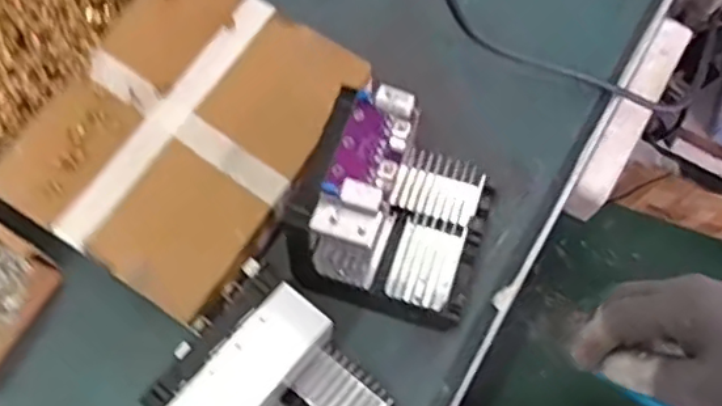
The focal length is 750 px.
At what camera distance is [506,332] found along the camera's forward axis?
124.5 centimetres

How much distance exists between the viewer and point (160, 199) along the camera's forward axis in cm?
48.9

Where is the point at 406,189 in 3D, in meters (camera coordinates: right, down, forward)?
(0.033, -0.010, 0.522)

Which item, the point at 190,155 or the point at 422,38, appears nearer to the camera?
the point at 190,155

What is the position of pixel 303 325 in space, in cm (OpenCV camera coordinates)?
(-3.3, 7.1, 43.2)

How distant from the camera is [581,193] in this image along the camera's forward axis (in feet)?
1.928

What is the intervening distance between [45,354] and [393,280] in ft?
0.802

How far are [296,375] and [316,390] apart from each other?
0.017 meters

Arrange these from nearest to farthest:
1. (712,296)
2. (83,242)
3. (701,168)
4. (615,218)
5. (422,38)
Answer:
(712,296), (83,242), (422,38), (701,168), (615,218)

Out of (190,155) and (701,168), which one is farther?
(701,168)

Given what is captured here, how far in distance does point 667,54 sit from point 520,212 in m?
0.202

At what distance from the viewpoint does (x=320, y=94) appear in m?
0.496

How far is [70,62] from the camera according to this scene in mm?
507

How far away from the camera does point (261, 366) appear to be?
421 millimetres

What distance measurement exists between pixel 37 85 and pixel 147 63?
2.90 inches

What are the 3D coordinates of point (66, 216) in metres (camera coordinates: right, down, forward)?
(-0.189, 0.009, 0.489)

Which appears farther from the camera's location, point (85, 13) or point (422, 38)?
point (422, 38)

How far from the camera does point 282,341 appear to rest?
1.403ft

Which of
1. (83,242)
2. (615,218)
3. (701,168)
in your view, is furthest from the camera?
(615,218)

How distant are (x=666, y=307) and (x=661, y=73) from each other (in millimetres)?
290

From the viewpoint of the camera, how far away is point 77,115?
1.647 ft

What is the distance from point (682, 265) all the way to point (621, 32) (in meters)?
0.787

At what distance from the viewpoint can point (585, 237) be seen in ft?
4.197
